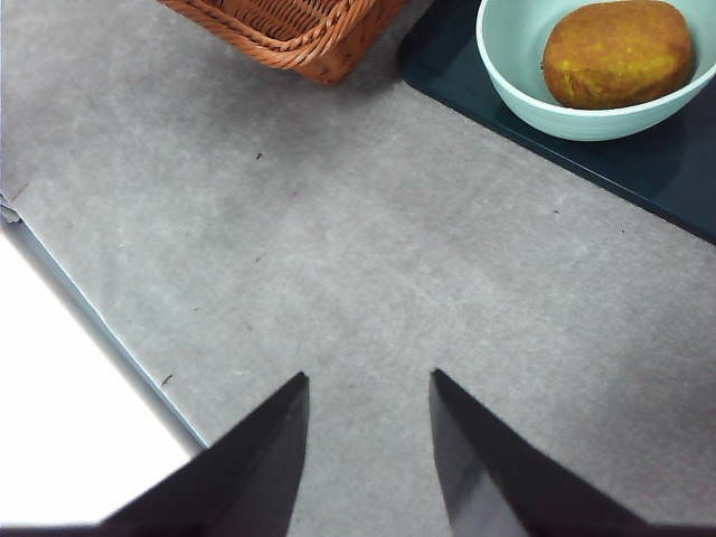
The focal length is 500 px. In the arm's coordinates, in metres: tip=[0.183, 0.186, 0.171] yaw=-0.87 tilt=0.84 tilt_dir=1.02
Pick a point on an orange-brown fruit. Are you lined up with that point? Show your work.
Orange-brown fruit: at (615, 55)
Where the gripper would land if it went straight down: (463, 441)
Offset right in the image ≈ 0.094 m
Offset up in the image ≈ 0.172 m
Image right, in the arm's axes = (cos(yaw), sin(yaw)) = (cos(-0.87), sin(-0.87)) = (0.645, -0.764)
Image up, in the arm's axes = (-sin(yaw), cos(yaw)) = (0.764, 0.645)
Move = offset right × image right + offset up × image up = 0.094 × (0.645, -0.764) + 0.172 × (0.764, 0.645) = (0.192, 0.039) m
Goal = tip + move = (0.183, 0.186) + (0.192, 0.039) = (0.375, 0.225) m
Distance to move = √(0.192² + 0.039²) = 0.196 m
Lined up (within 0.02 m)? 0.196 ≥ 0.02, so no
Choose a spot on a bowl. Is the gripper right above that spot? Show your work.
Bowl: at (512, 33)
Where the gripper would land if it went straight down: (463, 441)
Offset right in the image ≈ 0.049 m
Offset up in the image ≈ 0.214 m
Image right, in the arm's axes = (cos(yaw), sin(yaw)) = (cos(-0.87), sin(-0.87)) = (0.645, -0.764)
Image up, in the arm's axes = (-sin(yaw), cos(yaw)) = (0.764, 0.645)
Move = offset right × image right + offset up × image up = 0.049 × (0.645, -0.764) + 0.214 × (0.764, 0.645) = (0.195, 0.101) m
Goal = tip + move = (0.183, 0.186) + (0.195, 0.101) = (0.378, 0.287) m
Distance to move = √(0.195² + 0.101²) = 0.220 m
Lined up (within 0.02 m)? 0.220 ≥ 0.02, so no
